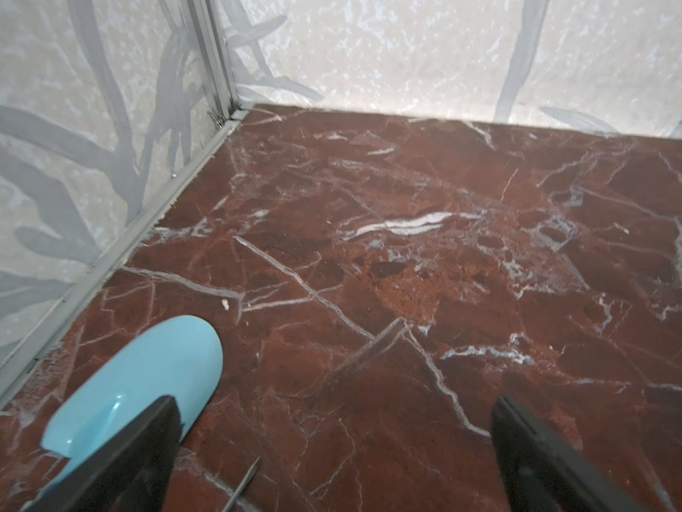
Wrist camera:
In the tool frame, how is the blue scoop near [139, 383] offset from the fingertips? Left by 0.109 metres, down by 0.061 metres, forward by 0.059 metres.
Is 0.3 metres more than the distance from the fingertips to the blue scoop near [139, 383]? Yes.
